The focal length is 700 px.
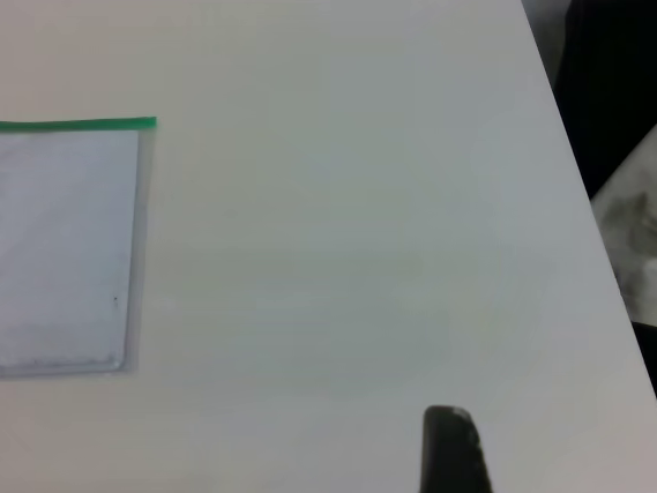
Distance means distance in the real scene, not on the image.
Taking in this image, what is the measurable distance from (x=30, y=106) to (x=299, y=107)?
0.760 ft

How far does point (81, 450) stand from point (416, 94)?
41.0 cm

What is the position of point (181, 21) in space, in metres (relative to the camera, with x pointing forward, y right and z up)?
(0.682, -0.140, 0.216)

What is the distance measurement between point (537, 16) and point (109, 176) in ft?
1.766

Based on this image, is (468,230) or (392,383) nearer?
(392,383)

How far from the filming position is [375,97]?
0.641m

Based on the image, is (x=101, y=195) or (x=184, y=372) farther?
(x=101, y=195)

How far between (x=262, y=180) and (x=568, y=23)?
42.3cm

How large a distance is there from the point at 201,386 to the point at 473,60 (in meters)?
0.401

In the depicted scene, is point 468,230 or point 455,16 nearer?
point 468,230

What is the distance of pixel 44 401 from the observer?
473mm

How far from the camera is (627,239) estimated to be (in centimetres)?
82.5

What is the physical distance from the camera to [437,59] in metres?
0.671

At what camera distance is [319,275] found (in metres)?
0.537

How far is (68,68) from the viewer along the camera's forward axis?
63.9 centimetres

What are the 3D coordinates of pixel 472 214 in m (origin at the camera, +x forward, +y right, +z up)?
(0.575, 0.118, 0.026)

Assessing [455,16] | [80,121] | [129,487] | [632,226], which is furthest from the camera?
[632,226]

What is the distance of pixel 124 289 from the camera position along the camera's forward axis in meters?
0.521

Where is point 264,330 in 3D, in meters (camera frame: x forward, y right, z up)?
(0.510, -0.046, -0.062)

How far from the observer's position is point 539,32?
0.854 m

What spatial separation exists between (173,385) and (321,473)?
0.118 m

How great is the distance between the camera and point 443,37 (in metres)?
0.688

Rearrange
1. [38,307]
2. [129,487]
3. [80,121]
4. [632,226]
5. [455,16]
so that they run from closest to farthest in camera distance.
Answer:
[129,487], [38,307], [80,121], [455,16], [632,226]
